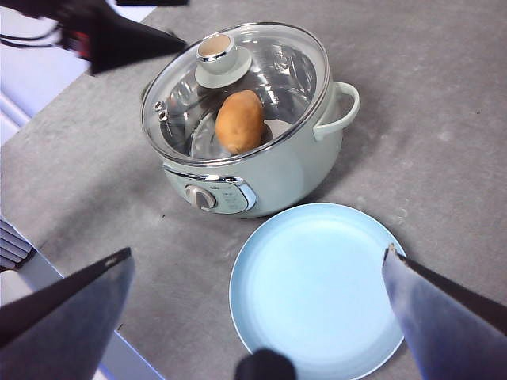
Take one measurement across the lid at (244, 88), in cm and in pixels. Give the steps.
Physical span ≈ 23.3 cm
Endpoints: (146, 134), (324, 53)
Span in the image = √((324 − 146)² + (134 − 53)²) = 196 px
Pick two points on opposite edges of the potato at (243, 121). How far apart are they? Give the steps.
Physical span ≈ 6.3 cm
Endpoints: (215, 125), (263, 119)
Span in the image = √((263 − 215)² + (125 − 119)²) = 48 px
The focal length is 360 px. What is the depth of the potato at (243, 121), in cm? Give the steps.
Depth = focal length × physical span ÷ span in the image = 360 × 6.3 ÷ 48 = 47.2 cm
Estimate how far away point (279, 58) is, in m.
0.480
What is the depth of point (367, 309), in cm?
37.8
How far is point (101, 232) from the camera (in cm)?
54.6
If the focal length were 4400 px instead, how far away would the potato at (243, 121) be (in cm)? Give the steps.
Depth = focal length × physical span ÷ span in the image = 4400 × 6.3 ÷ 48 = 577.5 cm
